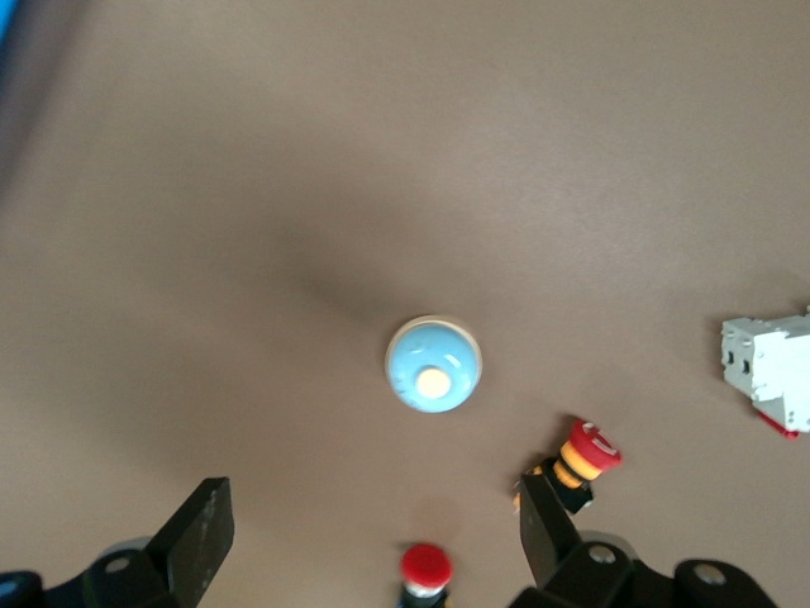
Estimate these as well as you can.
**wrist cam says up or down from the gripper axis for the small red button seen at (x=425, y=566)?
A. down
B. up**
A.

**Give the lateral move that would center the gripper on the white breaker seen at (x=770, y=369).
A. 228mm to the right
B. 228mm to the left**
A.

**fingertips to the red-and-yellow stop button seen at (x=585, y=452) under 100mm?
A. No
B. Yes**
A.

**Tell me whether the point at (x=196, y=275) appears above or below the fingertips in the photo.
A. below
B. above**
B.

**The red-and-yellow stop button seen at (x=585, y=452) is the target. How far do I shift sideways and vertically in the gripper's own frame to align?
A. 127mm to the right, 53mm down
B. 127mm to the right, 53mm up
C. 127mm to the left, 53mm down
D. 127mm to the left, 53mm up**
A.

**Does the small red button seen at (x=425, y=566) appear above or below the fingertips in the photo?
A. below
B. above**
A.

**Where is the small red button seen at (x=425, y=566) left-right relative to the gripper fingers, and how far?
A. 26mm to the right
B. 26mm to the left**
A.

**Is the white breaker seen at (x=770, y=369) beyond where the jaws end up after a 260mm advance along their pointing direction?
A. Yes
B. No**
B.

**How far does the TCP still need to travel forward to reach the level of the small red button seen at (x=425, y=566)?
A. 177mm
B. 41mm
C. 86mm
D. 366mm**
A.

